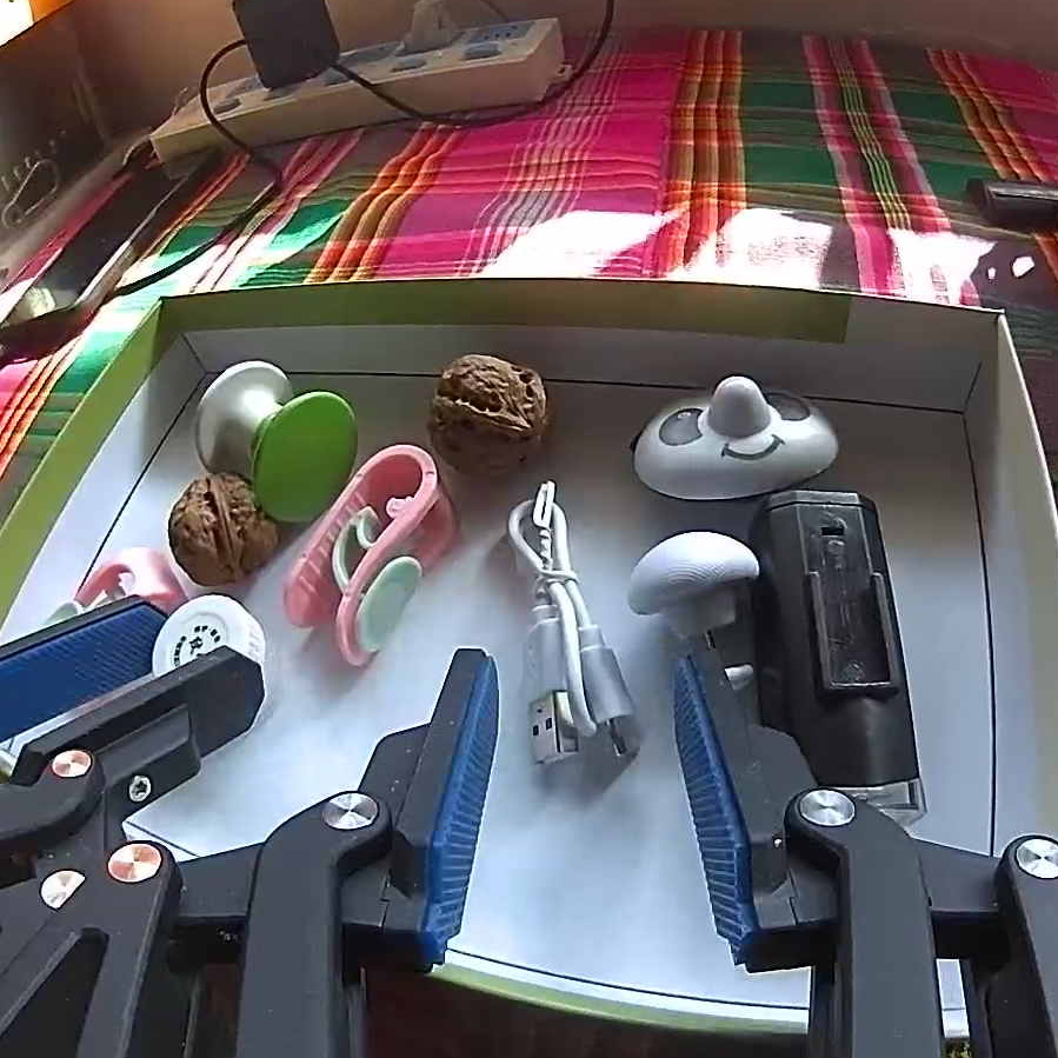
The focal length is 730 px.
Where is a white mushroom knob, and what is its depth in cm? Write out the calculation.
Pixel: (685, 580)
Endpoints: (645, 554), (735, 602)
Apparent size = √((735 - 645)² + (602 - 554)²) = 102 px
Real size ≈ 2.0 cm
Depth = focal length · real size / apparent size = 730 · 2.0 / 102 = 14.3 cm
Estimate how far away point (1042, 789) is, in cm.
9.6
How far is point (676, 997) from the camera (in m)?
0.104
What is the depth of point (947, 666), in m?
0.133
